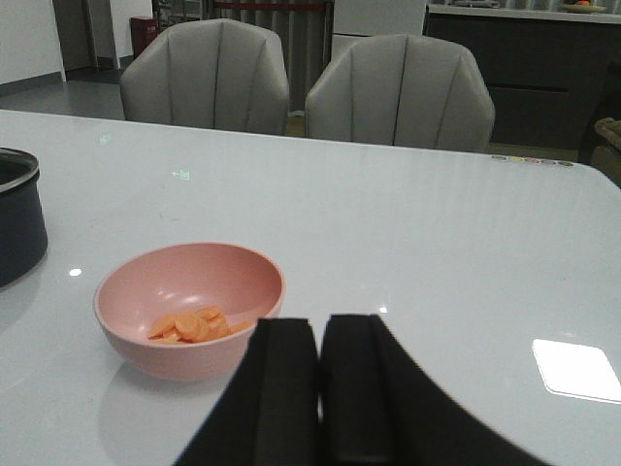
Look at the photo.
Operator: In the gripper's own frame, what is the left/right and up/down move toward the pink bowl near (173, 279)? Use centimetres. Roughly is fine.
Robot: Left 12 centimetres, down 12 centimetres.
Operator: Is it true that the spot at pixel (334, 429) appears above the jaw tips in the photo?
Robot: No.
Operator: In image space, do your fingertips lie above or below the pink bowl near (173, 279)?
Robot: Below.
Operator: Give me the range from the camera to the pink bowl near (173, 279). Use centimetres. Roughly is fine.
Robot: 41 centimetres.
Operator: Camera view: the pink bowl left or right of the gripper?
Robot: Left.
